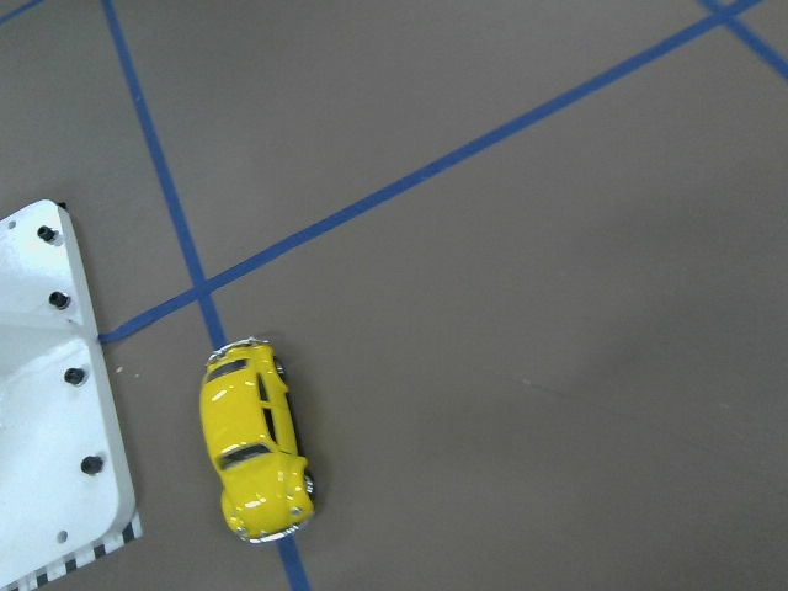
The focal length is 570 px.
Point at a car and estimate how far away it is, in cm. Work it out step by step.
Location: (253, 446)
Endpoints: (229, 345), (279, 538)
Size in pixels = √((279 - 229)² + (538 - 345)²) = 199 px
Actual size ≈ 10.6 cm
Distance from the camera = focal length × actual size / size in pixels = 570 × 10.6 / 199 = 30.4 cm
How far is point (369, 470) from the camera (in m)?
0.287
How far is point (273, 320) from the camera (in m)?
0.329
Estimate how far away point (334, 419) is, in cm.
30.1
